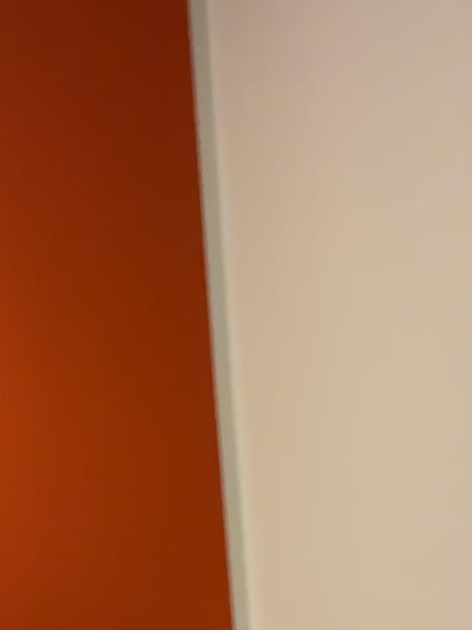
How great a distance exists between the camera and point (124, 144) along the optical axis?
4.50 ft

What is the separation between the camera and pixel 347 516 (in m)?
1.31

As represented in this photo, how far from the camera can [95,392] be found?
1341 mm

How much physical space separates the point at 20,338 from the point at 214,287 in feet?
1.01

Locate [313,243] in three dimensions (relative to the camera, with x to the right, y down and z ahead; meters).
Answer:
(0.09, -0.09, 1.32)

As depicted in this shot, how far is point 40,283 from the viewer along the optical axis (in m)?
1.29

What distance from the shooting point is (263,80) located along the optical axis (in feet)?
4.45

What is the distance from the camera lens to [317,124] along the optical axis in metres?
1.29

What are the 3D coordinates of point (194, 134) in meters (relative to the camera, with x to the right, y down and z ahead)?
(-0.06, -0.24, 1.45)

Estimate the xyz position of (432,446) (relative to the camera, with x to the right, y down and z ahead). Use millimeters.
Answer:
(222, 150, 1198)

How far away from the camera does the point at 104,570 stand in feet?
4.42

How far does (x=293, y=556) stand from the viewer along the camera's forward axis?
1400 mm

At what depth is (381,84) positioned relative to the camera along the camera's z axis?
121 centimetres
